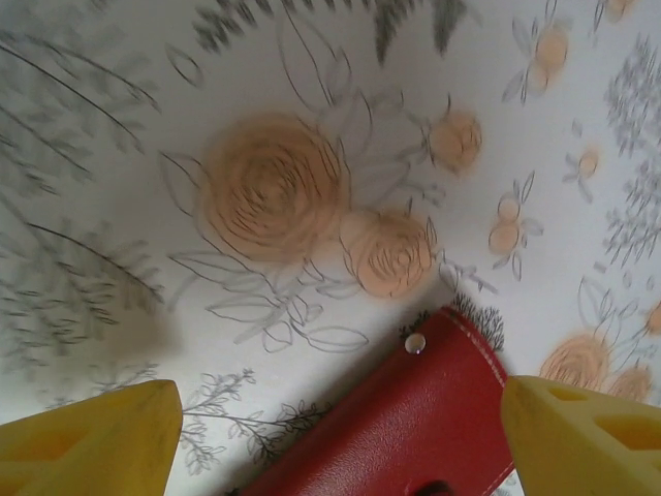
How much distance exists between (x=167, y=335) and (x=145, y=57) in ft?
0.222

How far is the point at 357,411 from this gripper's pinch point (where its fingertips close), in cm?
2.9

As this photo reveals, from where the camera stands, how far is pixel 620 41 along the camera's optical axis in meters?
0.136

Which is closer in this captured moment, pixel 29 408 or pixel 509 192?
pixel 29 408

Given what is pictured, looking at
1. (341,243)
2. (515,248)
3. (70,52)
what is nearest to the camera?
(70,52)

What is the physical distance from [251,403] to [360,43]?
0.346ft

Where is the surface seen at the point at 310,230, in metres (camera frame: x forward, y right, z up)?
(0.113, -0.007, 0.005)

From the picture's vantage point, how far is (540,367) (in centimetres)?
15.9

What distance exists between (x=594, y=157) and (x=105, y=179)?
15.6 centimetres

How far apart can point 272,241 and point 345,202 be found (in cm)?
2.3

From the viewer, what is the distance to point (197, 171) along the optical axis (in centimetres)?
9.9

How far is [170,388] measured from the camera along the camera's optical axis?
8.9 cm

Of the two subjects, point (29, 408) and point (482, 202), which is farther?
point (482, 202)

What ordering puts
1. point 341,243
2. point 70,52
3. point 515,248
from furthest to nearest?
point 515,248 > point 341,243 > point 70,52

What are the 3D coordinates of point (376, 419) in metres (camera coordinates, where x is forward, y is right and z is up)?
(0.118, 0.012, -0.050)

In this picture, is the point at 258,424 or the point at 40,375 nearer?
the point at 40,375

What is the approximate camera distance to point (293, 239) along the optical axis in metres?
0.112

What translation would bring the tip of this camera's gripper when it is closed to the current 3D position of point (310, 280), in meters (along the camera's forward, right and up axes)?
(0.023, -0.009, 0.025)

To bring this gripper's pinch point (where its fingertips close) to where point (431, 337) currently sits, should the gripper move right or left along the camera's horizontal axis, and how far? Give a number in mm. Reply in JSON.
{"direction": "right", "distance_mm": 28}

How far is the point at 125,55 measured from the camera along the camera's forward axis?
8.8 centimetres

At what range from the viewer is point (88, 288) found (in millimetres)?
97

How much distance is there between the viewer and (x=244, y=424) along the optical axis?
11.9cm

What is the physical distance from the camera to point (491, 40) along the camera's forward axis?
11.9 centimetres

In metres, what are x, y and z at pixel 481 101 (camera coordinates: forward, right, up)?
(0.122, 0.045, 0.045)

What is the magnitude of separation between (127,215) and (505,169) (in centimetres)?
11.3

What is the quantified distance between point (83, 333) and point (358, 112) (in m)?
0.091

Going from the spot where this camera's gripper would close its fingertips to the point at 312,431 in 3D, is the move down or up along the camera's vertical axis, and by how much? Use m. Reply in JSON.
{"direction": "down", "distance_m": 0.021}
